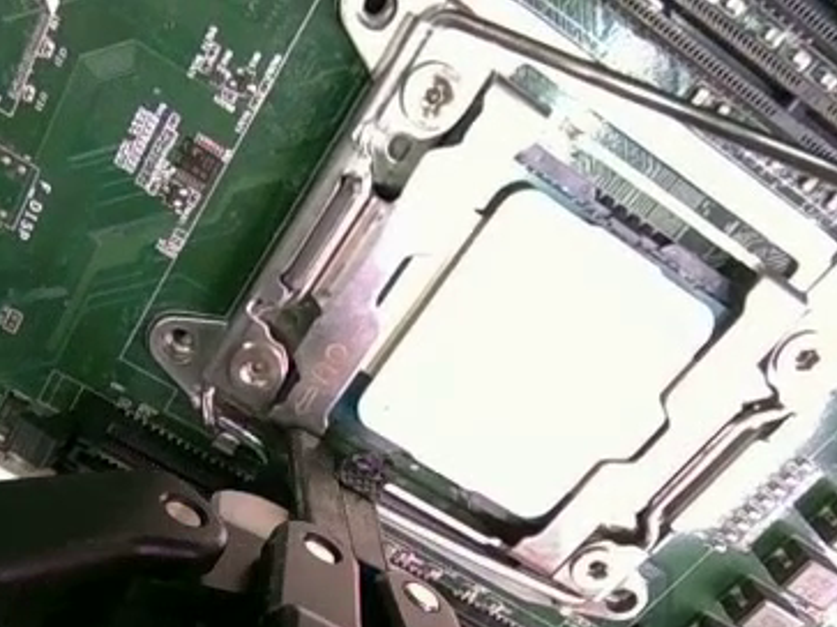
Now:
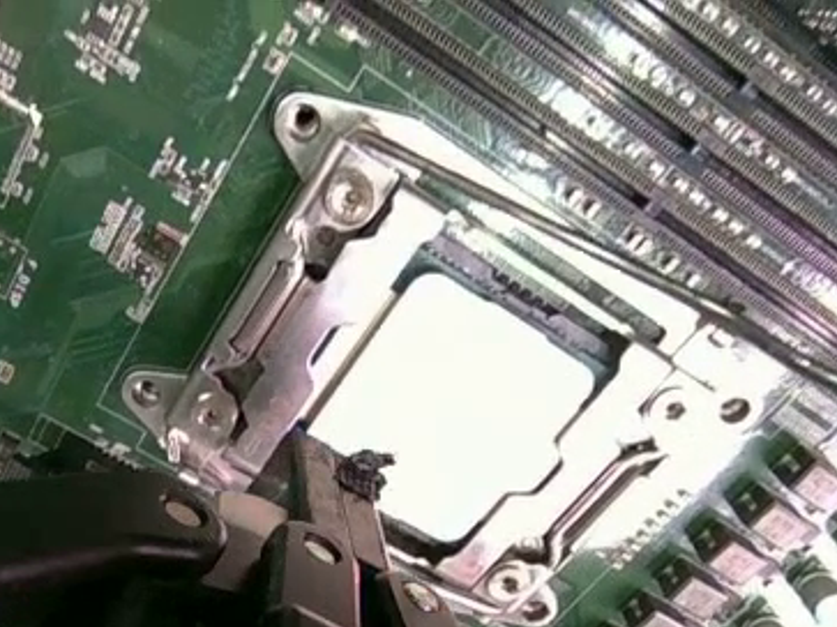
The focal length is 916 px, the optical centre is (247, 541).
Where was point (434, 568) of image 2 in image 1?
[510, 549]
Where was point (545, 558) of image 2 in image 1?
[639, 539]
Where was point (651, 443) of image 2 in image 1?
[773, 400]
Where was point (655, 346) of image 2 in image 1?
[788, 281]
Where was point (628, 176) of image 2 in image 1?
[771, 66]
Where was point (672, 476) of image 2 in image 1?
[794, 440]
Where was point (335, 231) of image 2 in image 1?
[412, 139]
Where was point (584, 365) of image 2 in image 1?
[702, 304]
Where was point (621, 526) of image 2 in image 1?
[729, 501]
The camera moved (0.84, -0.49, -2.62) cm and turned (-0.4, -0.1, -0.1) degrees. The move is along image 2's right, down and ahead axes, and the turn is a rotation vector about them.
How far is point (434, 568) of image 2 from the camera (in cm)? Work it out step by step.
In image 1: (510, 549)
Lens distortion: small
Corrected for the turn = (510, 549) rotated by (0.4, 0.1, 0.1) degrees = (512, 543)
Shift in x = 512 − 434 = 78 px
Pixels from centre = 512 − 247 = 265 px
Depth = (focal length × move right − pixels from centre × move ahead) ÷ shift = (916 × 0.84 − 265 × (-2.62)) ÷ 78 = (769.44 − (-694.3)) ÷ 78 = 1463.74 ÷ 78 = 18.8 cm
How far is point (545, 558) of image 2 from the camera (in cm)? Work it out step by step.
In image 1: (639, 539)
Lens distortion: small
Corrected for the turn = (639, 539) rotated by (0.4, 0.1, 0.1) degrees = (641, 533)
Shift in x = 641 − 545 = 96 px
Pixels from centre = 641 − 247 = 394 px
Depth = (focal length × move right − pixels from centre × move ahead) ÷ shift = (916 × 0.84 − 394 × (-2.62)) ÷ 96 = (769.44 − (-1032.28)) ÷ 96 = 1801.72 ÷ 96 = 18.8 cm
